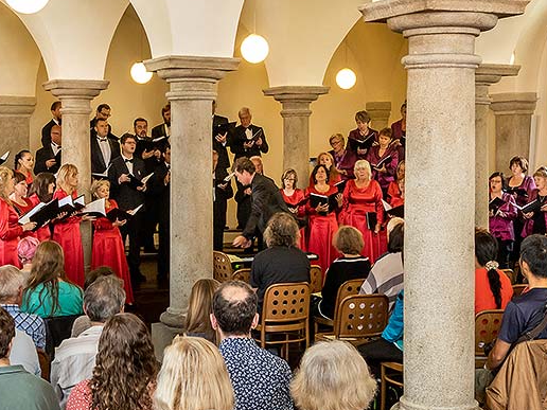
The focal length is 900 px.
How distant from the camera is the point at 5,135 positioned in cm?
1278

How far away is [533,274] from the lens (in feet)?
14.7

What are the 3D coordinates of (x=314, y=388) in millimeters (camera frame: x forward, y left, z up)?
(2861, -127, -576)

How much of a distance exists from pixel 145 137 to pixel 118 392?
899cm

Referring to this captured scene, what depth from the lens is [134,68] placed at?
12879 mm

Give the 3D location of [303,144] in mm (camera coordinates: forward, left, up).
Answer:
(11380, -378, 763)

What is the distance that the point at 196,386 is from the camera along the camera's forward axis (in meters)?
2.73

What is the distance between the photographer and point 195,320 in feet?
15.7

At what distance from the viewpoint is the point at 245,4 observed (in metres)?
12.6

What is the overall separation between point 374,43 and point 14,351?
13133mm

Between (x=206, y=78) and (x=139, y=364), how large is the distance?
470cm

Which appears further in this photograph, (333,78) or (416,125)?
(333,78)

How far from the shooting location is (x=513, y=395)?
4350 millimetres

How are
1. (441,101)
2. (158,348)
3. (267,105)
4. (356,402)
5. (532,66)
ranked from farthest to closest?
(267,105) → (532,66) → (158,348) → (441,101) → (356,402)

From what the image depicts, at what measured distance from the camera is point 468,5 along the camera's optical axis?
4541 mm

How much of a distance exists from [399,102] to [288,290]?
1112cm

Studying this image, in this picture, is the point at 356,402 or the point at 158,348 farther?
the point at 158,348

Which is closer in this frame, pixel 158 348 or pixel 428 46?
pixel 428 46

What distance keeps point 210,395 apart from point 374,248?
23.3ft

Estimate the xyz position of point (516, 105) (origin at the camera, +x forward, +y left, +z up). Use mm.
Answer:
(12316, -3256, 1342)

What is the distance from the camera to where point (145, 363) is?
10.3 ft

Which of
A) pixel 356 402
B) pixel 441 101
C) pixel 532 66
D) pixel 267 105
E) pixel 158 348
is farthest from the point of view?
pixel 267 105

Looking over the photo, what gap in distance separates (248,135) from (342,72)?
2.86 m
